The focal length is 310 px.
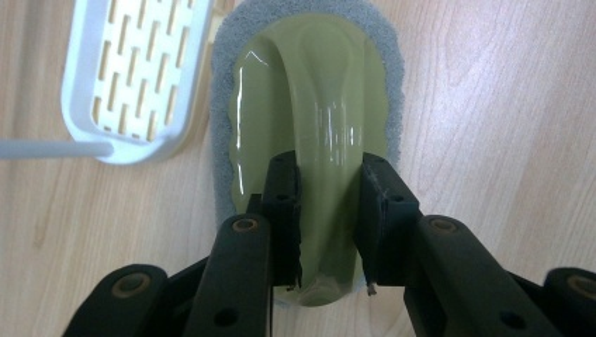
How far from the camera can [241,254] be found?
0.06 meters

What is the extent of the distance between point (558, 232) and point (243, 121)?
0.17 metres

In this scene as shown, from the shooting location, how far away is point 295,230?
78mm

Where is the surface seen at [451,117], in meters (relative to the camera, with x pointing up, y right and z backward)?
(0.027, 0.080, -0.159)

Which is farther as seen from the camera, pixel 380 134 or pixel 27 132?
pixel 27 132

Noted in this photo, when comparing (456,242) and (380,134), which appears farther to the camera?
(380,134)

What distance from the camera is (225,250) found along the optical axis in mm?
64

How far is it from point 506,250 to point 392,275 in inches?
4.62

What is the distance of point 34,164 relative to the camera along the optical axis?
0.20 metres

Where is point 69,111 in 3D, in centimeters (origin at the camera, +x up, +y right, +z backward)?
(3.1, -12.2, -16.2)

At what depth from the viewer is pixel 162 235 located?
0.615 feet

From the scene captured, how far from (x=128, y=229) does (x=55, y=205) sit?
53mm

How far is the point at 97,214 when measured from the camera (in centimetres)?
19.2

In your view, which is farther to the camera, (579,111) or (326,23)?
(579,111)

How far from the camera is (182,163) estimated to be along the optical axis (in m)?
0.18

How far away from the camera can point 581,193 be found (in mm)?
154

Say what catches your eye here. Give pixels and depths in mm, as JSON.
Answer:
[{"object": "white slotted soap tray", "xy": [132, 77], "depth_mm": 168}, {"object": "glossy olive-green handle", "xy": [316, 106], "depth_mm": 93}]

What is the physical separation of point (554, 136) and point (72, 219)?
0.929ft
